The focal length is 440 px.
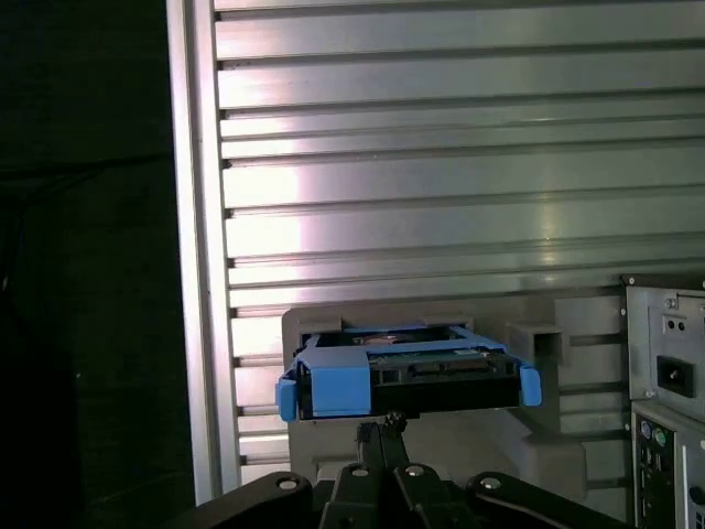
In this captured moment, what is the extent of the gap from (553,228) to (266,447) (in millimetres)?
290

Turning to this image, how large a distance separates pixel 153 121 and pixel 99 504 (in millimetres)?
983

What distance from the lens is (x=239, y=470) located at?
34.8 cm

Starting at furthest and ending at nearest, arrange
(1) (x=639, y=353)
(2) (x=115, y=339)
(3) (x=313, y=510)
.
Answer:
(2) (x=115, y=339)
(1) (x=639, y=353)
(3) (x=313, y=510)

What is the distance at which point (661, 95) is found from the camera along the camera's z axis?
35.3 centimetres

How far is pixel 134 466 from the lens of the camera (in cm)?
110.8

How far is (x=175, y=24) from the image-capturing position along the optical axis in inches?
13.46

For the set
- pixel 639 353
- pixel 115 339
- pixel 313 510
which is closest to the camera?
pixel 313 510

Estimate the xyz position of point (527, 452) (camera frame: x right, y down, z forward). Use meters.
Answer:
(0.084, 0.089, 0.209)

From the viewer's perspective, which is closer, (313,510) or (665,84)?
(313,510)

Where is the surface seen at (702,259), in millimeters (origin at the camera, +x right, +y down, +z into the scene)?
(288, -8, 355)

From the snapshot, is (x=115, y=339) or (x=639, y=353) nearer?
(x=639, y=353)

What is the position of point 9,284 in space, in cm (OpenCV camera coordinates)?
(-87.2, 4.0, 109.5)

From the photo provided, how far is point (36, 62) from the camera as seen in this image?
1.087 meters

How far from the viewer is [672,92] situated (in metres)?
0.353

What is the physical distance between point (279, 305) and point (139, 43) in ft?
3.453

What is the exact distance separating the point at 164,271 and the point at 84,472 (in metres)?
0.556

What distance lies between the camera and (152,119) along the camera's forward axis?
107.9 centimetres

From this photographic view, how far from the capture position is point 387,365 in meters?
0.200

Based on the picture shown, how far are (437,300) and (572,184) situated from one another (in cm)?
14.4

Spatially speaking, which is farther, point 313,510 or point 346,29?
point 346,29

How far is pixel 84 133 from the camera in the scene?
1084mm

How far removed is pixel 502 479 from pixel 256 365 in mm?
261
